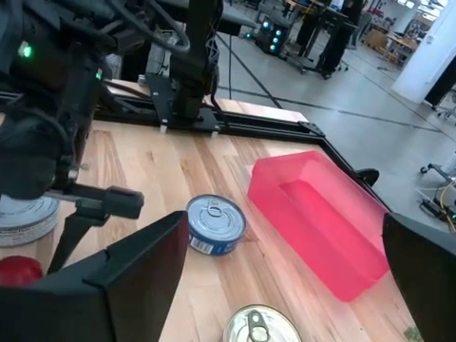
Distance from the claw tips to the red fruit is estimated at 27.4 centimetres.
